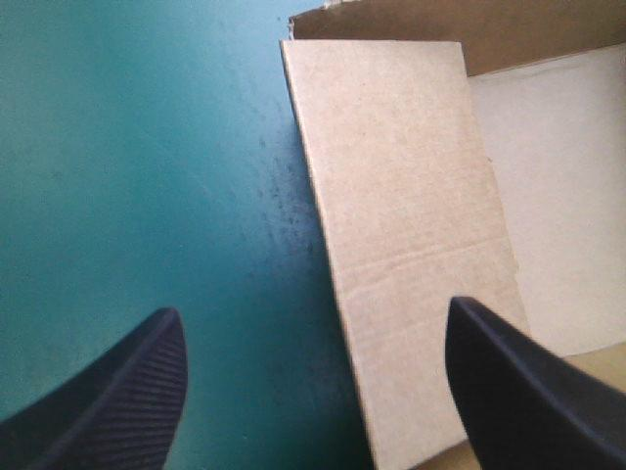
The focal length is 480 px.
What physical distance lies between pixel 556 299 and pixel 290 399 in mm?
172

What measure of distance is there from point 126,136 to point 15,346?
147 mm

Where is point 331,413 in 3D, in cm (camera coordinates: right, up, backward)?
(1.3, -12.3, -29.4)

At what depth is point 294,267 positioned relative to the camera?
302mm

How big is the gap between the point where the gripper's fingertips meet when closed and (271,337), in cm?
18.6

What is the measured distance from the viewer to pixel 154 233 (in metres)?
0.306

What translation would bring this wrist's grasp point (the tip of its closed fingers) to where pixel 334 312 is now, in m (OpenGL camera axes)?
(0.014, -0.031, -0.179)

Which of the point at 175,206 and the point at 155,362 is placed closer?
the point at 155,362

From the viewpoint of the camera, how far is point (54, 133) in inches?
12.28

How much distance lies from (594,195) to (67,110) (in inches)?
13.19

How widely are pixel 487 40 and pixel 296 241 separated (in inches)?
6.14

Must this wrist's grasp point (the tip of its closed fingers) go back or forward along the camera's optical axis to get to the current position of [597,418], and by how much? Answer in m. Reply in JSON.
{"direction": "back", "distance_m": 0.053}

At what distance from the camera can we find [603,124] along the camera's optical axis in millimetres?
304

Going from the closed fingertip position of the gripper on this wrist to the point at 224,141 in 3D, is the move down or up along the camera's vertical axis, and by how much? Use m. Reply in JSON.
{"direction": "up", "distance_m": 0.076}

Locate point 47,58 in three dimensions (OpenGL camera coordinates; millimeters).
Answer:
(-169, 99, -316)

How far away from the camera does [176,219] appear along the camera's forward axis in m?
0.306

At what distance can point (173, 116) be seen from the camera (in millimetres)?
311

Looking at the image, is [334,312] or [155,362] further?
[334,312]

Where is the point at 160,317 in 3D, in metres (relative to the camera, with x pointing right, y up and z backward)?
(-0.033, -0.024, -0.110)

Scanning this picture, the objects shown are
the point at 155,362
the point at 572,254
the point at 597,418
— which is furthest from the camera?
the point at 572,254

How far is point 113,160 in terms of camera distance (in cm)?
31.0

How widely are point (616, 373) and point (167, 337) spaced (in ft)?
0.893

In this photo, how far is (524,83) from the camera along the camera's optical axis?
307mm

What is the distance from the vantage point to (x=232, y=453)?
0.963 ft

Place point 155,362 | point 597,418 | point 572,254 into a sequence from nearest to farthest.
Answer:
point 597,418
point 155,362
point 572,254

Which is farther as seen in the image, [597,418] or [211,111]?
[211,111]
